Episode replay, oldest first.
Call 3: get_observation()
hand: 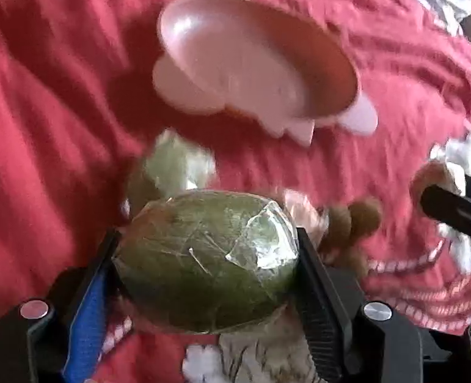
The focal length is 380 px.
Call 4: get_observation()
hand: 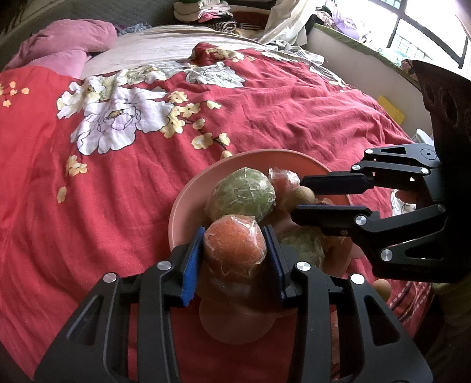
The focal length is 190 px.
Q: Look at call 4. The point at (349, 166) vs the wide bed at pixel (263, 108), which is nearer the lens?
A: point at (349, 166)
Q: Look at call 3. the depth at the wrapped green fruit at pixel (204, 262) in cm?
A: 9.4
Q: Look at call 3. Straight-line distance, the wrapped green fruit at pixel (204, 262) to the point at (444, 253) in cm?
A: 23.0
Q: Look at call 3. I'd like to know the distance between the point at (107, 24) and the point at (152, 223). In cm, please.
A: 18.1
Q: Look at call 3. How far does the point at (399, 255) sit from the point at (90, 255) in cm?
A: 19.3
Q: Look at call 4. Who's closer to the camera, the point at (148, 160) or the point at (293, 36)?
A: point at (148, 160)
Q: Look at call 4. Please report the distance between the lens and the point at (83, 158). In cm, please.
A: 14.6
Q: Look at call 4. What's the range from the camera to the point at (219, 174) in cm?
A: 15.3
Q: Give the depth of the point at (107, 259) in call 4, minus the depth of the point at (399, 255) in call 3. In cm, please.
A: -13.8
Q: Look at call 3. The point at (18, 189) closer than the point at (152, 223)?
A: no
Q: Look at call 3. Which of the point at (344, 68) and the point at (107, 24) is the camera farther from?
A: point at (344, 68)
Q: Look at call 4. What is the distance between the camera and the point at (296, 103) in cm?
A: 26.3
